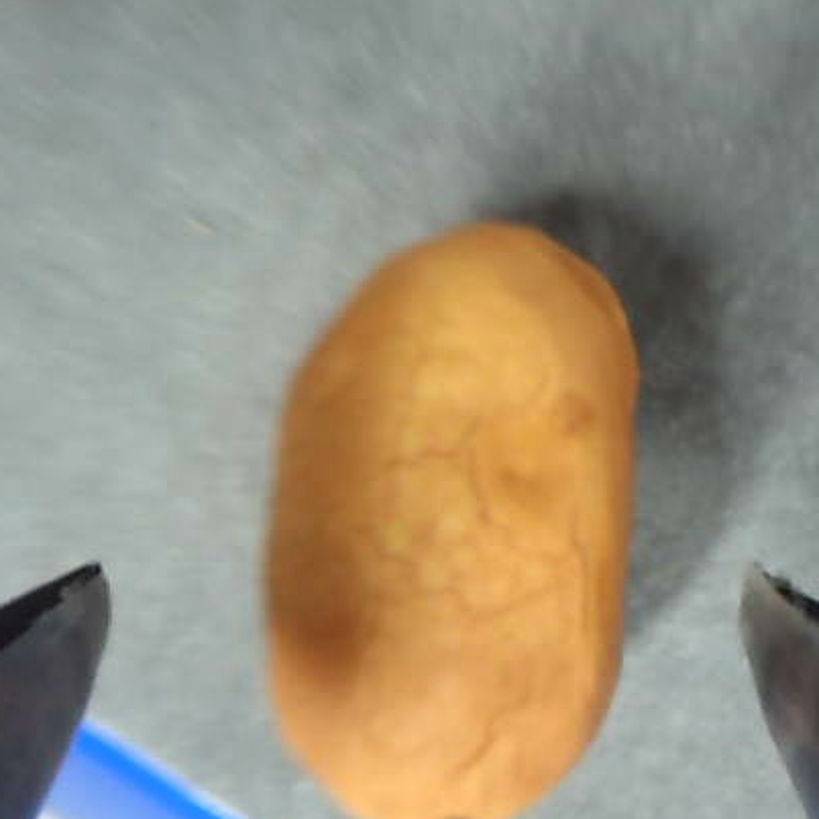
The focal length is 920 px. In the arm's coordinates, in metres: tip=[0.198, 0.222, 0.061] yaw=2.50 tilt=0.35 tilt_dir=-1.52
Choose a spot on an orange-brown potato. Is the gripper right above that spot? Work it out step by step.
Orange-brown potato: at (457, 540)
Spot straight below the gripper: (451, 633)
Offset right in the image ≈ 0.000 m
Offset up in the image ≈ 0.013 m
Image right, in the arm's axes = (cos(yaw), sin(yaw)) = (cos(2.50), sin(2.50)) = (-0.801, 0.598)
Image up, in the arm's axes = (-sin(yaw), cos(yaw)) = (-0.598, -0.801)
Move = offset right × image right + offset up × image up = 0.000 × (-0.801, 0.598) + 0.013 × (-0.598, -0.801) = (-0.008, -0.010) m
Target = tip + move = (0.198, 0.222) + (-0.008, -0.010) = (0.190, 0.212) m
Length of the move = √((-0.008)² + (-0.010)²) = 0.013 m
Lined up (within 0.02 m)? 0.013 < 0.02, so yes
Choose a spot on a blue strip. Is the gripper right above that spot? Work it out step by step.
Blue strip: at (182, 803)
Spot straight below the gripper: (451, 633)
Offset right in the image ≈ -0.072 m
Offset up in the image ≈ -0.065 m
Image right, in the arm's axes = (cos(yaw), sin(yaw)) = (cos(2.50), sin(2.50)) = (-0.801, 0.598)
Image up, in the arm's axes = (-sin(yaw), cos(yaw)) = (-0.598, -0.801)
Move = offset right × image right + offset up × image up = -0.072 × (-0.801, 0.598) + (-0.065) × (-0.598, -0.801) = (0.097, 0.009) m
Target = tip + move = (0.198, 0.222) + (0.097, 0.009) = (0.295, 0.231) m
Length of the move = √(0.097² + 0.009²) = 0.097 m
Lined up (within 0.02 m)? 0.097 ≥ 0.02, so no
